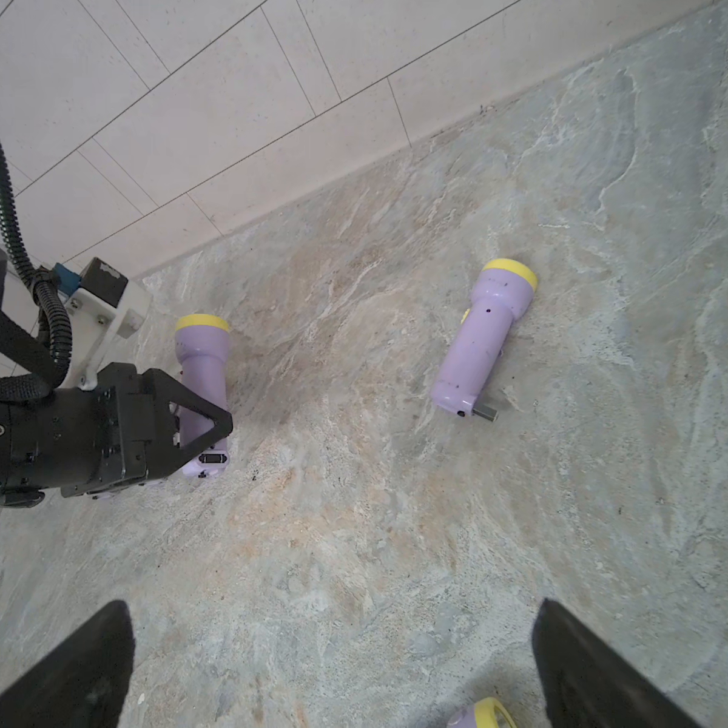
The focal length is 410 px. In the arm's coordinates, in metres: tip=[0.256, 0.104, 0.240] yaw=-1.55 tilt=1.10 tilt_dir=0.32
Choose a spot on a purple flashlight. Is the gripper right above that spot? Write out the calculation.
Purple flashlight: at (508, 284)
Where the gripper would land: (504, 647)
Gap right in the image ≈ 0.060 m
Gap up in the image ≈ 0.235 m
Image right, in the arm's axes = (cos(yaw), sin(yaw)) = (cos(-1.55), sin(-1.55)) = (0.021, -1.000)
Image up, in the arm's axes = (-sin(yaw), cos(yaw)) = (1.000, 0.021)
Move = gap right × image right + gap up × image up = 0.060 × (0.021, -1.000) + 0.235 × (1.000, 0.021) = (0.236, -0.055) m
New position = tip + move = (0.256, 0.104) + (0.236, -0.055) = (0.492, 0.049) m
Length of the move = √(0.236² + (-0.055)²) = 0.242 m
Lined up (within 0.02 m)? 0.242 ≥ 0.02, so no
